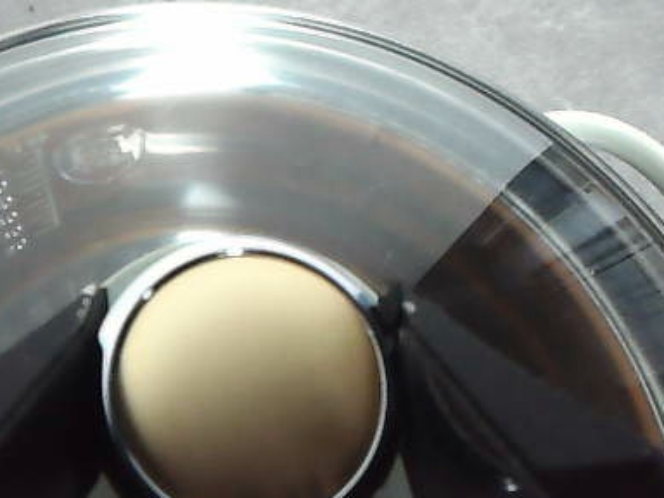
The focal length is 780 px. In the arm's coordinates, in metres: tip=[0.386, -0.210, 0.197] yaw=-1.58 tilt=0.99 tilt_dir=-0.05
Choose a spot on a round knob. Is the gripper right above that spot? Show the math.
Round knob: at (248, 386)
Spot straight below the gripper: (244, 312)
Error right in the image ≈ 0.000 m
Error up in the image ≈ -0.019 m
Image right, in the arm's axes = (cos(yaw), sin(yaw)) = (cos(-1.58), sin(-1.58)) = (-0.009, -1.000)
Image up, in the arm's axes = (-sin(yaw), cos(yaw)) = (1.000, -0.009)
Move = error right × image right + error up × image up = 0.000 × (-0.009, -1.000) + (-0.019) × (1.000, -0.009) = (-0.019, 0.000) m
Target = tip + move = (0.386, -0.210) + (-0.019, 0.000) = (0.367, -0.210) m
Distance to move = √((-0.019)² + 0.000²) = 0.019 m
Lined up (within 0.02 m)? 0.019 < 0.02, so yes
